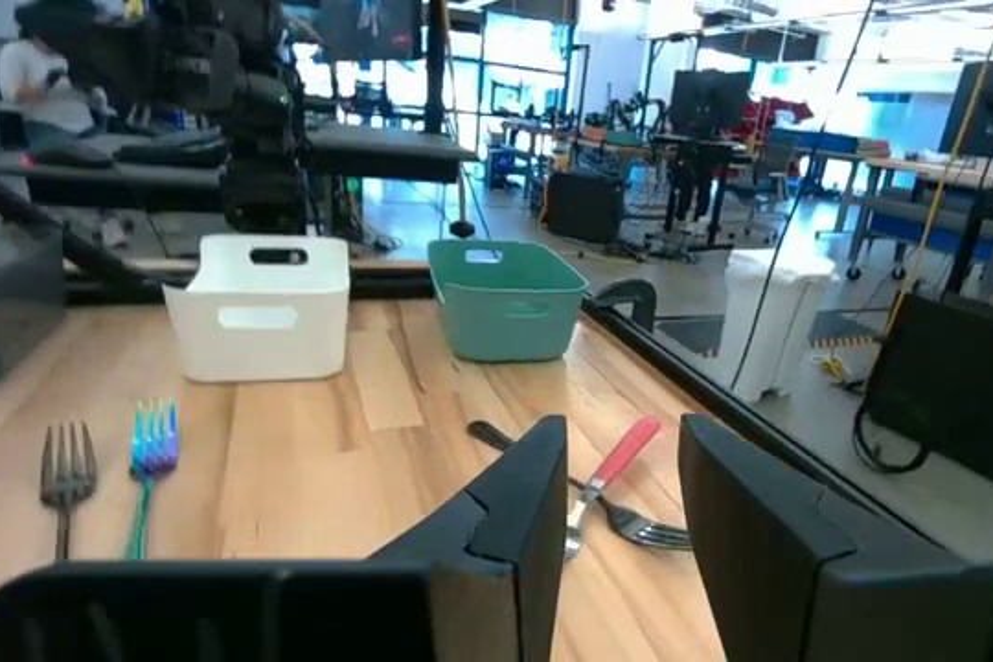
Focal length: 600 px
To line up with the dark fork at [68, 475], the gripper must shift left.
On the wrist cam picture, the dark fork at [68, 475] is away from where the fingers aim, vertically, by 15.0 cm down.
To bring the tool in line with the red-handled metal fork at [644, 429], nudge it right.
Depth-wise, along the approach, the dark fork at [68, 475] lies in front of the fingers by 20.9 cm.
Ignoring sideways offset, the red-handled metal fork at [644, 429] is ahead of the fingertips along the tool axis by 30.4 cm.
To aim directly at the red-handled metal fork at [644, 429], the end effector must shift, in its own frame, down.
